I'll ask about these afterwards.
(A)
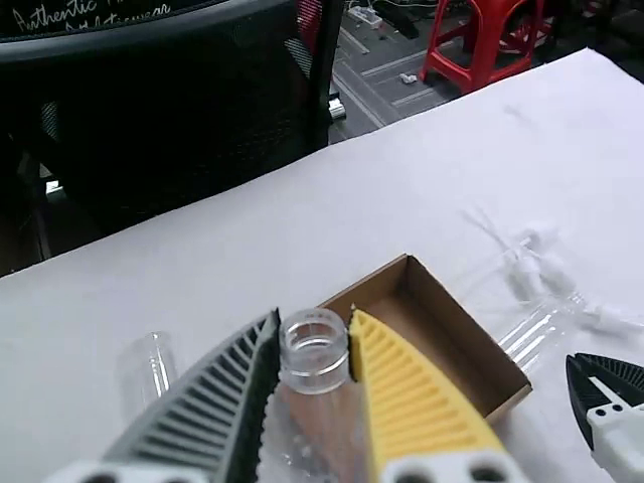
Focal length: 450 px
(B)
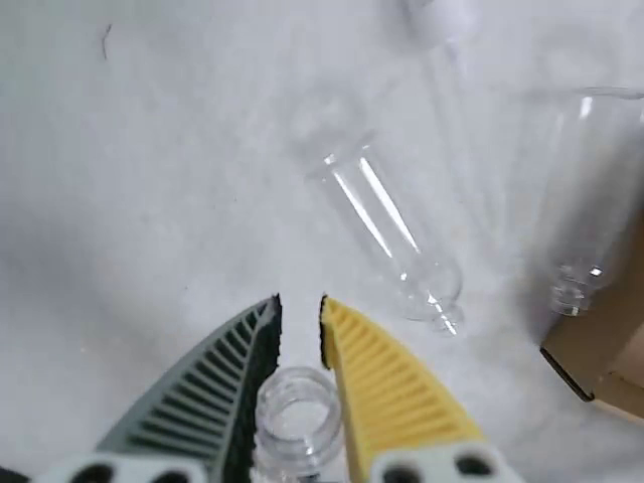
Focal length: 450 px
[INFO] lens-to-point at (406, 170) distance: 23.1 centimeters
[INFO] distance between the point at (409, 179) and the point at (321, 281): 7.2 centimeters
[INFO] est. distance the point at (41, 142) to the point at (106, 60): 5.1 centimeters
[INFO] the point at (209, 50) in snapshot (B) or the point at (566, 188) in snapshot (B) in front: The point at (209, 50) in snapshot (B)
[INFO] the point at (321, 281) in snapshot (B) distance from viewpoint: 24.9 centimeters
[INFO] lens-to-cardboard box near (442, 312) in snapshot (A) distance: 40.2 centimeters
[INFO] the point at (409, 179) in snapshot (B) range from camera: 23.2 centimeters
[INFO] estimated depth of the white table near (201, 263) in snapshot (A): 48.9 centimeters
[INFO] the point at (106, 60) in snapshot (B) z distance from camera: 20.5 centimeters
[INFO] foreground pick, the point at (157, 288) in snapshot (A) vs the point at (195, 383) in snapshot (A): The point at (195, 383) in snapshot (A)
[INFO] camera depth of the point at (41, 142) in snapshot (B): 21.6 centimeters
